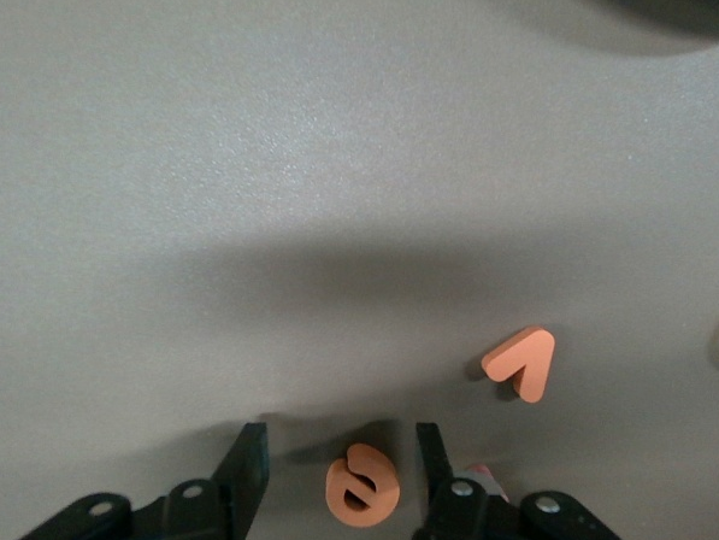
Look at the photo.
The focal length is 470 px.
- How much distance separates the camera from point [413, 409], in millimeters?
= 166
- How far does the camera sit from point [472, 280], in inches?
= 6.4
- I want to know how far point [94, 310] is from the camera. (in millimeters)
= 157
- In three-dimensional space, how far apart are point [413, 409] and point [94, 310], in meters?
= 0.114
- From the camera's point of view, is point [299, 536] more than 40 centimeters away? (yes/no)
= No.
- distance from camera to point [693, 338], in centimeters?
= 16.7
